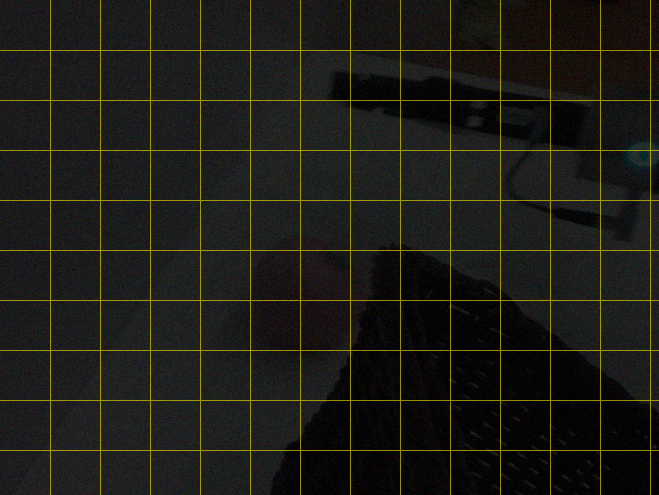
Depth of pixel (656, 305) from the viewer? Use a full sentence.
The estimated depth of pixel (656, 305) from the camera is 62.8 centimetres.

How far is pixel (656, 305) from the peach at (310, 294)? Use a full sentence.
The real-world distance between pixel (656, 305) and the peach at (310, 294) is approximately 24.0 centimetres.

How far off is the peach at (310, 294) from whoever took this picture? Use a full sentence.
The depth at the peach at (310, 294) is 51.8 centimetres.

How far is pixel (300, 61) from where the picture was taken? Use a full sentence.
Looking through the camera, pixel (300, 61) is about 82.4 centimetres away.

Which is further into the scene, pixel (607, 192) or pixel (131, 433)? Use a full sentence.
Of pixel (607, 192) and pixel (131, 433), the one farther from the camera is pixel (607, 192).

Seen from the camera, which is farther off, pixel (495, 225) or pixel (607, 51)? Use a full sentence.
Between pixel (495, 225) and pixel (607, 51), the one lying at greater depth is pixel (607, 51).

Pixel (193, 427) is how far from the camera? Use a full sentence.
Pixel (193, 427) lies at roughly 49.1 centimetres from the camera.

